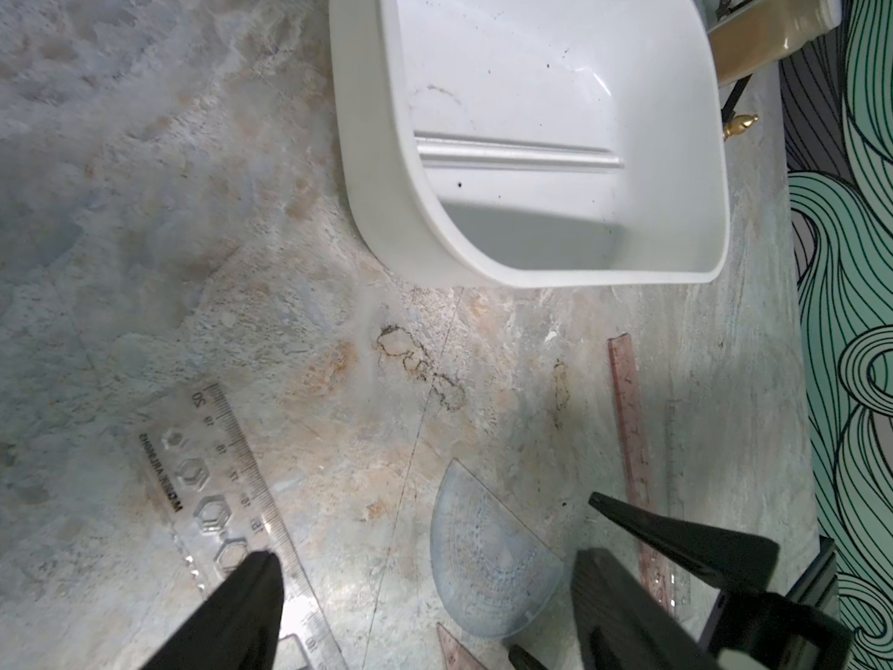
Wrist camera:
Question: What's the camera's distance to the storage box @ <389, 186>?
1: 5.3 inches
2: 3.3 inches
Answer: 1

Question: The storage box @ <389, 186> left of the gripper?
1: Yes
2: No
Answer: 1

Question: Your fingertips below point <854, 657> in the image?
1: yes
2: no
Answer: 2

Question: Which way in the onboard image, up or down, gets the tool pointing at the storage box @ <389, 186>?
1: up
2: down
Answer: 1

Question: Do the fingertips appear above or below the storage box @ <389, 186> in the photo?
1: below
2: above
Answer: 1

